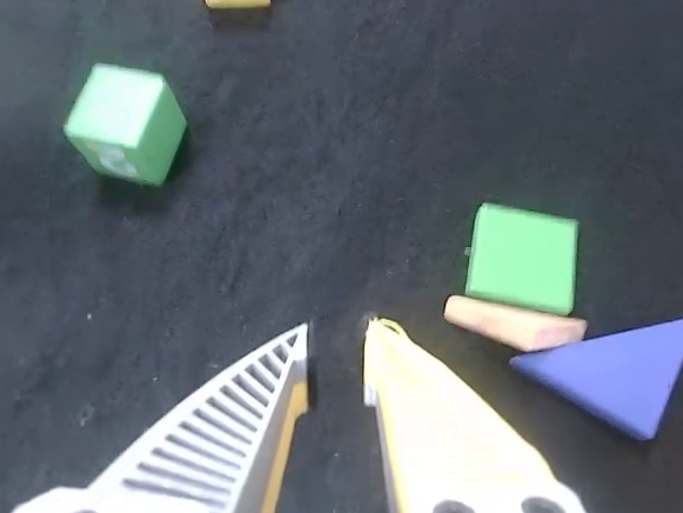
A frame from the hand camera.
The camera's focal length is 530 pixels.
Estimate the camera's range to point 359,40. (in inches) Write numbers in words.
Nine inches.

Estimate the camera's range to point 583,505. (in inches) Write numbers in words.
Seven inches.

Estimate the camera's range to point 384,280. (in inches) Write numbers in words.
Seven inches.

Estimate the camera's range to point 341,322. (in inches) Write numbers in words.
Seven inches.

Estimate the camera's range to point 185,127. (in inches) Write numbers in words.
Eight inches.

Estimate the camera's range to point 376,453. (in inches) Write numbers in words.
Seven inches.

